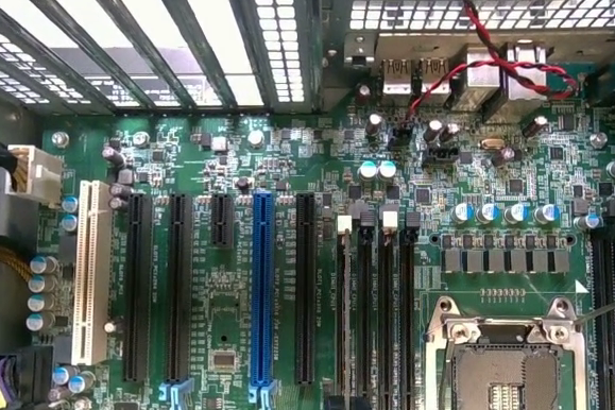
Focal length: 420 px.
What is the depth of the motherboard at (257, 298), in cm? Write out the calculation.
Physical size ≈ 26.5 cm
Opposite edges: (52, 302), (590, 294)
Size in pixels = √((590 - 52)² + (302 - 294)²) = 538 px
Depth = focal length · physical size / size in pixels = 420 · 26.5 / 538 = 20.7 cm
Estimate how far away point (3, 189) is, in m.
0.193
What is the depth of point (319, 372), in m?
0.202
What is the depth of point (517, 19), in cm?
16.7
